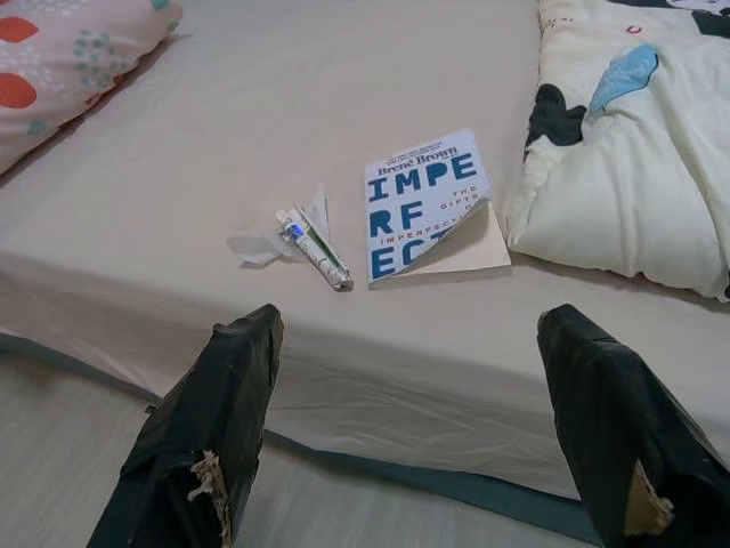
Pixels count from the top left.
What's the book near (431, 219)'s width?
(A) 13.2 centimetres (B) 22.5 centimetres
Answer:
(A)
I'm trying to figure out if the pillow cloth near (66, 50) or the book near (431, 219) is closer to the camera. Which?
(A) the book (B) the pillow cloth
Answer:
(A)
